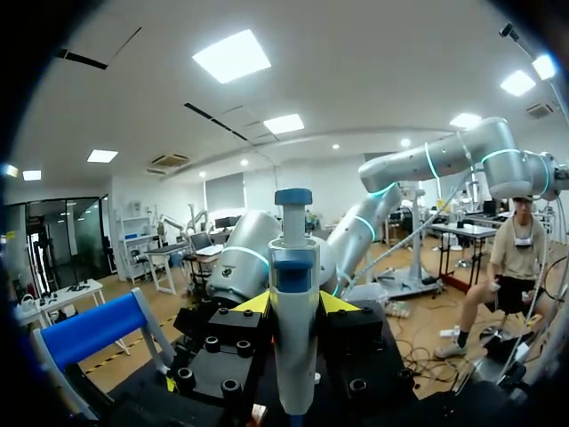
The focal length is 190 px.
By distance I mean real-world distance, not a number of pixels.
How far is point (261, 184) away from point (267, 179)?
0.229 meters

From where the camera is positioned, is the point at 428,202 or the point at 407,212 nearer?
the point at 407,212

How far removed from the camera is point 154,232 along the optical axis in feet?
12.971

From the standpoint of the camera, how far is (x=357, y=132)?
10.889ft

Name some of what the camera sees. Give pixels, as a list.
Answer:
- white pipette (295, 339)

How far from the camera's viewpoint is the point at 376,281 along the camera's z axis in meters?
2.206

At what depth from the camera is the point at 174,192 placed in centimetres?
492.1

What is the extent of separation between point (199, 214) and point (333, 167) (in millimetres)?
3695

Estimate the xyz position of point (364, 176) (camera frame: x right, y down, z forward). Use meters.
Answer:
(0.207, -0.134, 0.516)

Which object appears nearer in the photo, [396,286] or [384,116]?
[396,286]

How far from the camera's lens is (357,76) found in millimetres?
1629

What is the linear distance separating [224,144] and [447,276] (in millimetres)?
4427

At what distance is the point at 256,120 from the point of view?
2.667 metres

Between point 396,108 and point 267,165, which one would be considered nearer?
point 396,108

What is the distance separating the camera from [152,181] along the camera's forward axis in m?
4.065

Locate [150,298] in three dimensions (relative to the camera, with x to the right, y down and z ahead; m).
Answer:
(-2.372, 1.264, 2.280)

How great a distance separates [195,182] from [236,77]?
17.080 feet

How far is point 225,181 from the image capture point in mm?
5761
